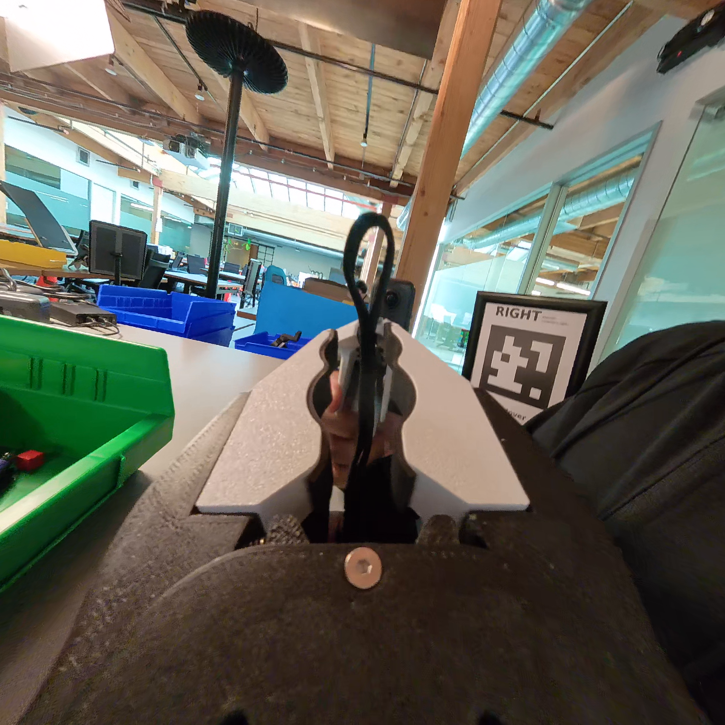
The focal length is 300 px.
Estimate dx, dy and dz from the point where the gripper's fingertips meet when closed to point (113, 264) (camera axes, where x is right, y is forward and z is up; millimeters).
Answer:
(-1474, 1650, 566)

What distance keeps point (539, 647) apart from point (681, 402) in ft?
1.005

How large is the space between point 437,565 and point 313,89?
4.788 metres

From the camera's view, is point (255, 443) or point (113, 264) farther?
point (113, 264)

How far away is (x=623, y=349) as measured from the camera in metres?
0.342

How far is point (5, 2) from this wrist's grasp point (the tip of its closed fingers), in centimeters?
80.2

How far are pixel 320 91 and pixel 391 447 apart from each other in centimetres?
473.5

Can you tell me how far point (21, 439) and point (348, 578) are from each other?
32.7 cm

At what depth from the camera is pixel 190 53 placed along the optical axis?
3.690 metres

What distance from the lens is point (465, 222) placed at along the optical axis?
189.63 inches

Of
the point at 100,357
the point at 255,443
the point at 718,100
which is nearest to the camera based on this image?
the point at 255,443

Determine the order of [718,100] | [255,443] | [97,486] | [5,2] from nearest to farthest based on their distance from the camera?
[255,443] → [97,486] → [5,2] → [718,100]

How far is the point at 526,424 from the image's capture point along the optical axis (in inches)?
16.19

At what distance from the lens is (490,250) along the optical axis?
449.6 centimetres

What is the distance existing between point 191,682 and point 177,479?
39 mm

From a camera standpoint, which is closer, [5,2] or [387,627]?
[387,627]

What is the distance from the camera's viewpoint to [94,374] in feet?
0.783

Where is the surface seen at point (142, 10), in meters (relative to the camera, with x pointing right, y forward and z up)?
(-1.961, 2.707, 3.137)

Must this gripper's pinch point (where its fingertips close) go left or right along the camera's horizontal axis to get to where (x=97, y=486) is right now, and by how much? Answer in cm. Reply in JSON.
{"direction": "left", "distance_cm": 15.5}

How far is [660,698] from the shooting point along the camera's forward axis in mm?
40

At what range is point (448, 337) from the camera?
4.914 meters

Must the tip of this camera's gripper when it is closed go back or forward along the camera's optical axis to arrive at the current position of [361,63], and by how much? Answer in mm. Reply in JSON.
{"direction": "forward", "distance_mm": 3098}

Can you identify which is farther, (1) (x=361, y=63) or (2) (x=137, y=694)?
(1) (x=361, y=63)

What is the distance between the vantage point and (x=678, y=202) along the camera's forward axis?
1722 millimetres

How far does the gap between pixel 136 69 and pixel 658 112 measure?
5450 mm

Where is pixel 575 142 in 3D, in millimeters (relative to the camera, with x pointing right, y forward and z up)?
(1803, 2578, 1861)

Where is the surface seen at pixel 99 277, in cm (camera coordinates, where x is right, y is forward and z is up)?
(-160.1, 185.2, 51.6)
